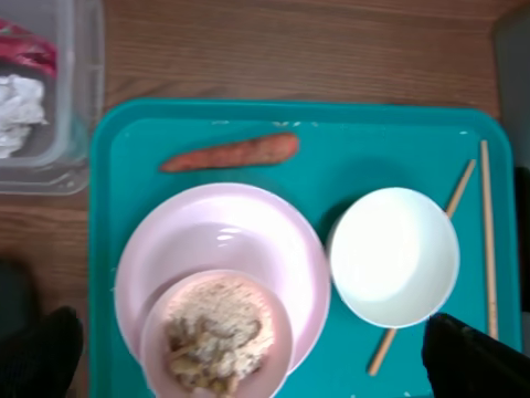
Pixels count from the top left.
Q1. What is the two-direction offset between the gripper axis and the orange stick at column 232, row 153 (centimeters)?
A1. 1.8 cm left, 2.9 cm down

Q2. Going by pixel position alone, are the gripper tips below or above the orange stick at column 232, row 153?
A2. below

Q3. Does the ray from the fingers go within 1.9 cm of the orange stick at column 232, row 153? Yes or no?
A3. no

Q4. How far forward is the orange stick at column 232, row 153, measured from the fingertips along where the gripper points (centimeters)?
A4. about 22.8 cm

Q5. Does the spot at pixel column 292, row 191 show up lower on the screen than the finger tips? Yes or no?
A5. no

